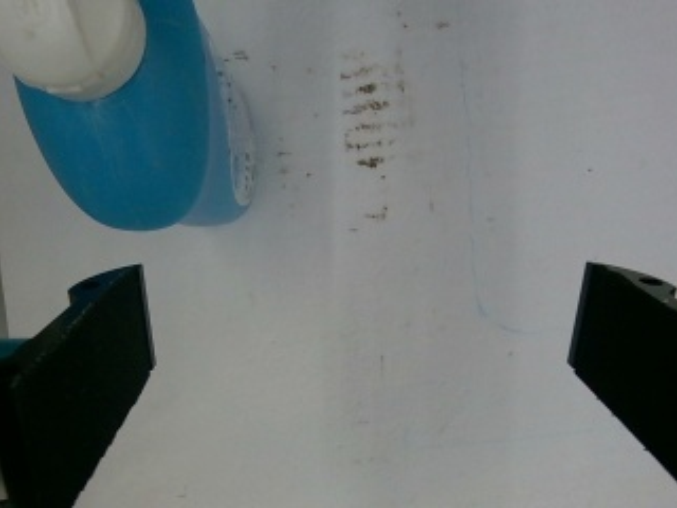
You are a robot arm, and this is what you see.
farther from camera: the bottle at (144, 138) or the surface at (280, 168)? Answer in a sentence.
In this photo, of the bottle at (144, 138) and the surface at (280, 168), the more distant one is the surface at (280, 168).
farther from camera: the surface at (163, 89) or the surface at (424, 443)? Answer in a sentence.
In this photo, of the surface at (163, 89) and the surface at (424, 443), the more distant one is the surface at (424, 443).
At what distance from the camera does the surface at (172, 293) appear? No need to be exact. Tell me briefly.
The scene depth at the surface at (172, 293) is 29 cm.
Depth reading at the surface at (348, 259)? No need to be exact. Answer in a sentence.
From the lens, the surface at (348, 259) is about 29 cm away.
